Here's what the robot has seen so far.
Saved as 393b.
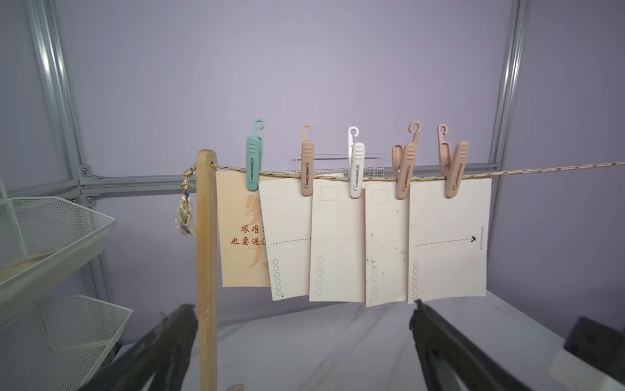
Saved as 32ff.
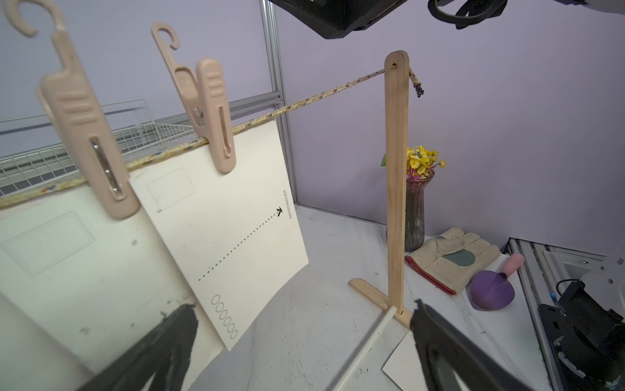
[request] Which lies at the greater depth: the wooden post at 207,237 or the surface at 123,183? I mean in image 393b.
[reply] the surface at 123,183
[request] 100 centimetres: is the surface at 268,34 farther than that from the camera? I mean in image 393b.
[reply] no
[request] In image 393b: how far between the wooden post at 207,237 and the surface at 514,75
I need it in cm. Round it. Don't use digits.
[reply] ninety-five centimetres
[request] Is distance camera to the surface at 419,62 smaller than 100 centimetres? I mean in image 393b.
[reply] yes
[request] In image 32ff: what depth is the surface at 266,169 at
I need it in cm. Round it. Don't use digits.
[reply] seventeen centimetres
